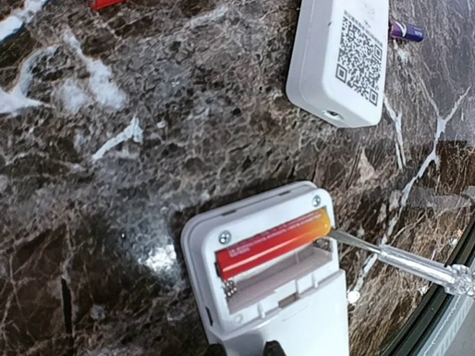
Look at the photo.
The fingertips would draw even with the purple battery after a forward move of 99 millimetres.
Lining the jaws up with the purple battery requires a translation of 85 millimetres right and 106 millimetres up.
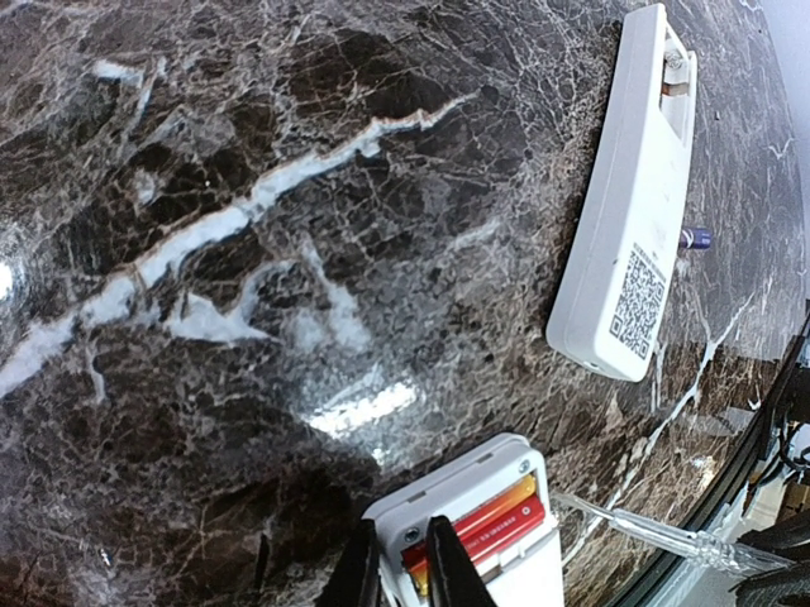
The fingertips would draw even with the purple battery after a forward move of 92 millimetres.
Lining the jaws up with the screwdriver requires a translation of 94 millimetres right and 23 millimetres down.
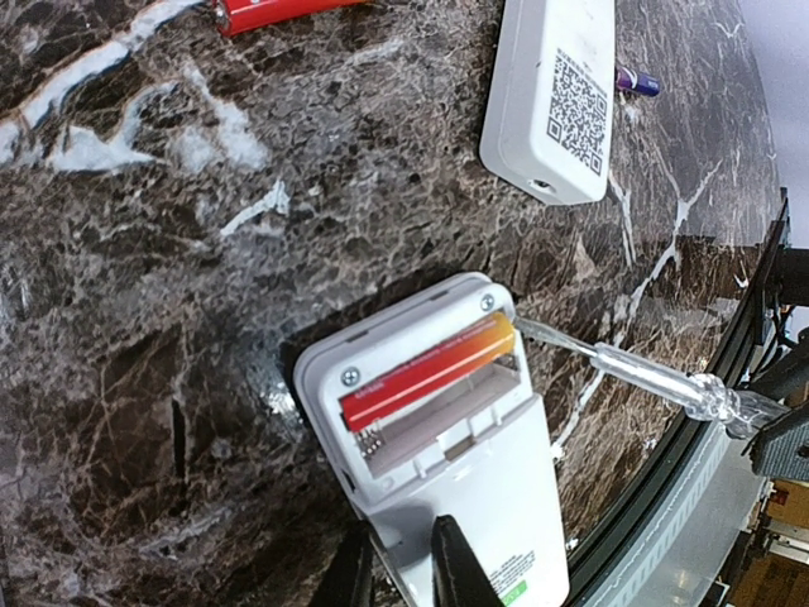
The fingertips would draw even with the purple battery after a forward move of 106 millimetres.
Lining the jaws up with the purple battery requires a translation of 98 millimetres right and 112 millimetres up.
